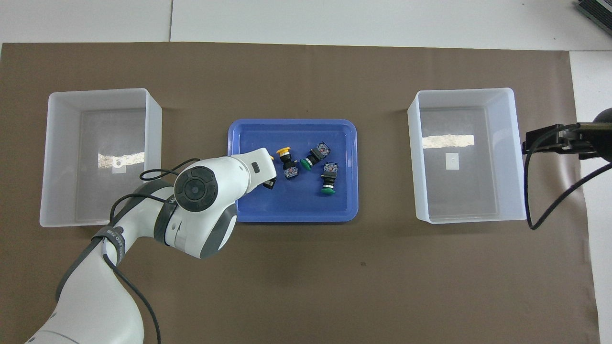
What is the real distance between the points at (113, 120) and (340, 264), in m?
0.725
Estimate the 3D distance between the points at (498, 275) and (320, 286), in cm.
46.6
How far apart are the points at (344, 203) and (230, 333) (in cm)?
43.9
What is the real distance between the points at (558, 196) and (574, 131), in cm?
55.1
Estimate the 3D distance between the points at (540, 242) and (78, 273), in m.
1.009
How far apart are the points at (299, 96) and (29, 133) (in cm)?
74.1
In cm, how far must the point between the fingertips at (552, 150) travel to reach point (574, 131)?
10.3
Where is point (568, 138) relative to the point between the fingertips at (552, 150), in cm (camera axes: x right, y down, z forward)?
-5.1, -1.0, -9.5
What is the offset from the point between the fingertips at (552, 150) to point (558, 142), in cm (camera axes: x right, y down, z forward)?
-6.6, -0.4, -9.9
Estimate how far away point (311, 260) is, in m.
0.851
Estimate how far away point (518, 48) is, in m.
0.930
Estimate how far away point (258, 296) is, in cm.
84.0
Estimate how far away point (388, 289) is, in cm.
84.6
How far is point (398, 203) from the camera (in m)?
0.872
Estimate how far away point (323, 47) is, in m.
0.930
